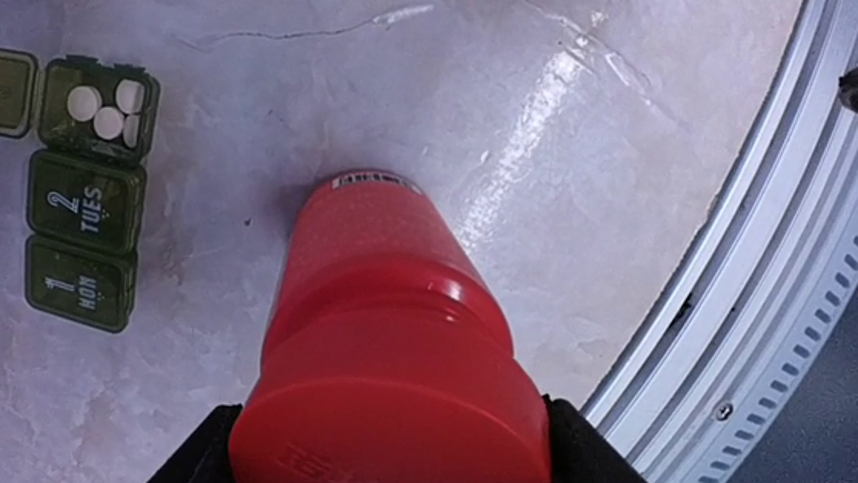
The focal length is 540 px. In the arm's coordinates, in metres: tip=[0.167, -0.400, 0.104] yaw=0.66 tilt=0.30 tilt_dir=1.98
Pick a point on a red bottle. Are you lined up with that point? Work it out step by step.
Red bottle: at (394, 414)
Going straight down, the gripper lands at: (391, 430)
Offset right in the picture ≈ 0.000 m
Offset up in the picture ≈ 0.021 m
Picture right, in the arm's axes = (cos(yaw), sin(yaw)) = (cos(0.66), sin(0.66)) = (0.790, 0.613)
Picture up, in the arm's axes = (-sin(yaw), cos(yaw)) = (-0.613, 0.790)
Move = offset right × picture right + offset up × picture up = 0.000 × (0.790, 0.613) + 0.021 × (-0.613, 0.790) = (-0.013, 0.017) m
Goal = tip + move = (0.167, -0.400) + (-0.013, 0.017) = (0.154, -0.383) m
Length of the move = √((-0.013)² + 0.017²) = 0.021 m
Lined up (within 0.02 m)? 0.021 ≥ 0.02, so no
